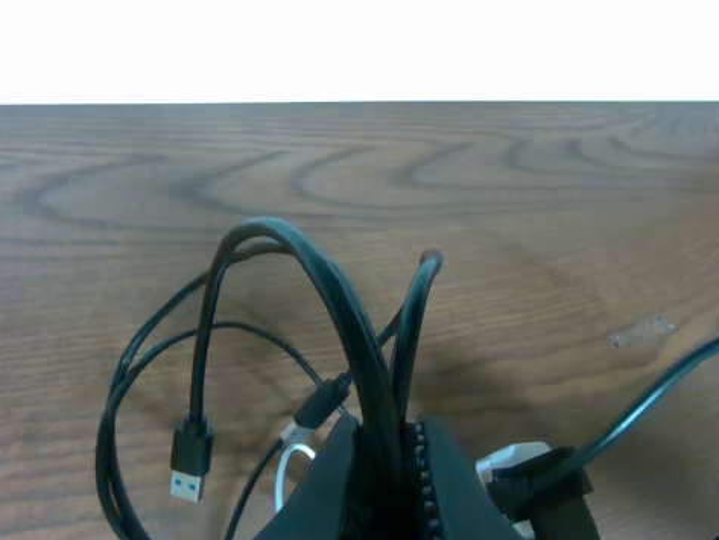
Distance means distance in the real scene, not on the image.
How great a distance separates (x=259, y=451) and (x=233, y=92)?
32.1 centimetres

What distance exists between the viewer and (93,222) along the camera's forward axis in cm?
38.6

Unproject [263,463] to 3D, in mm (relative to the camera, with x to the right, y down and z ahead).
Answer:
(-62, 126, 327)

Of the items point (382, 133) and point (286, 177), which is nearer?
point (286, 177)

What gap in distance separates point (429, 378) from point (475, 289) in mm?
96

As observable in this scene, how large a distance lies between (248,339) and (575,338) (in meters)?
0.28

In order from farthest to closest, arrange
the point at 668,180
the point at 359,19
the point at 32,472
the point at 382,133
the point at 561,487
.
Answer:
the point at 668,180 → the point at 382,133 → the point at 359,19 → the point at 32,472 → the point at 561,487

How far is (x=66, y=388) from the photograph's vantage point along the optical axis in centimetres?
32.6

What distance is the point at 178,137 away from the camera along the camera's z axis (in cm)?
44.4

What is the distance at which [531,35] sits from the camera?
0.50m

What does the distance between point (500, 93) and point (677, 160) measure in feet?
0.82

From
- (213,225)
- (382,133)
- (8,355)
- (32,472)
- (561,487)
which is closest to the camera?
(561,487)

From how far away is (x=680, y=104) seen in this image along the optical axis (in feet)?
2.19

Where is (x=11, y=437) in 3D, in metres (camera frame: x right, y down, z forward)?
(-0.207, 0.100, 0.306)

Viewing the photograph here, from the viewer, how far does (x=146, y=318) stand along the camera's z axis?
36.0cm

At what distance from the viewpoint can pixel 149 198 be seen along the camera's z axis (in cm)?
40.8

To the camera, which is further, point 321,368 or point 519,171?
point 519,171

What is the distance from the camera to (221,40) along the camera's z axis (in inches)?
16.56

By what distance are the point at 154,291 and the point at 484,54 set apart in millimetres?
393

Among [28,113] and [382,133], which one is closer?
[28,113]

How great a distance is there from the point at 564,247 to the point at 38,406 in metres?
0.45

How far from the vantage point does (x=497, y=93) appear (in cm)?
56.2

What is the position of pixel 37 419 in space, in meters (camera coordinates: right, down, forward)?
(-0.197, 0.092, 0.314)
